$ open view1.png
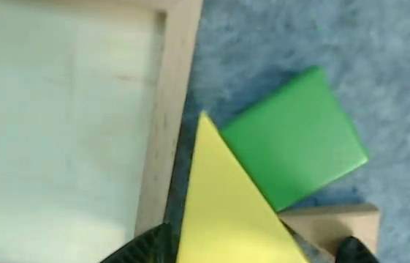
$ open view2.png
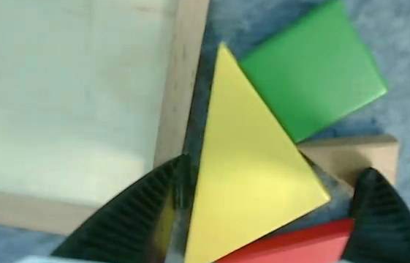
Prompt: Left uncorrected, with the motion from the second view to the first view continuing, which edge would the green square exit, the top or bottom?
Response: bottom

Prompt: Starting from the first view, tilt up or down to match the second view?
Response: down

